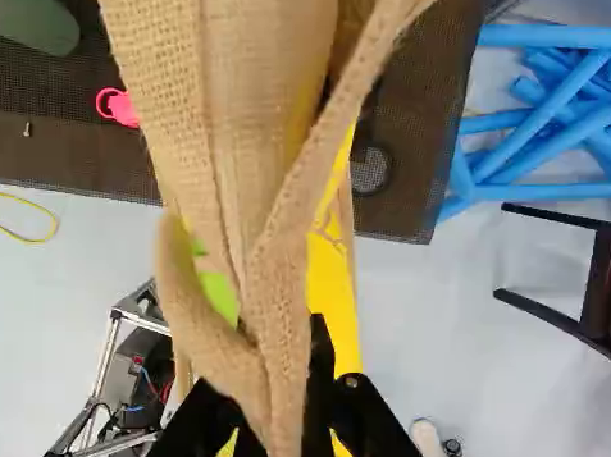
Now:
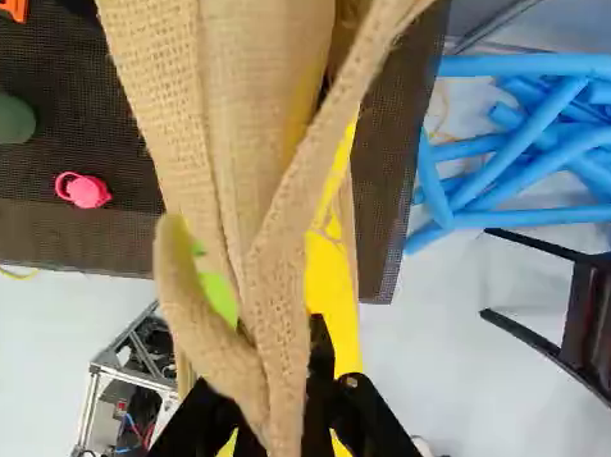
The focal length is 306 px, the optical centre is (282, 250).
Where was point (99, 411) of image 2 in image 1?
[116, 362]
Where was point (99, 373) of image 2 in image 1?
[120, 319]
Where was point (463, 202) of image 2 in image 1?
[484, 175]
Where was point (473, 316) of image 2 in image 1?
[487, 295]
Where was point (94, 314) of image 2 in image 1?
[103, 282]
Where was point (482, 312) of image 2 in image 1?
[496, 292]
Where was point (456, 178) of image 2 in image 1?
[478, 152]
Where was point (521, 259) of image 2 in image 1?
[536, 239]
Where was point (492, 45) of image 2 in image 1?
[518, 16]
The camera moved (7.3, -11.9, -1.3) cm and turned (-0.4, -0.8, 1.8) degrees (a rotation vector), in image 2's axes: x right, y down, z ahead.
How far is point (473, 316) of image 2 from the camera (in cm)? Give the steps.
Match in image 1: (487, 295)
Lens distortion: small
Without the rotation = (487, 295) rotated by (0.4, 0.8, -1.8) degrees = (494, 287)
Shift in y = 287 - 316 = -29 px
Pixels from centre = 287 - 250 = 37 px
Depth = (focal length · move down - pixels from centre · move ahead) / shift = (306 · (-11.9) - 37 · (-1.3)) / (-29) = (-3641.4 - (-48.1)) / (-29) = -3593.3 / (-29) = 123.9 cm
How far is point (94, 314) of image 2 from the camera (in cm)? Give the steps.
Match in image 1: (103, 282)
Lens distortion: small
Without the rotation = (103, 282) rotated by (0.4, 0.8, -1.8) degrees = (110, 285)
Shift in y = 285 - 314 = -29 px
Pixels from centre = 285 - 250 = 35 px
Depth = (focal length · move down - pixels from centre · move ahead) / shift = (306 · (-11.9) - 35 · (-1.3)) / (-29) = (-3641.4 - (-45.5)) / (-29) = -3595.9 / (-29) = 124.0 cm
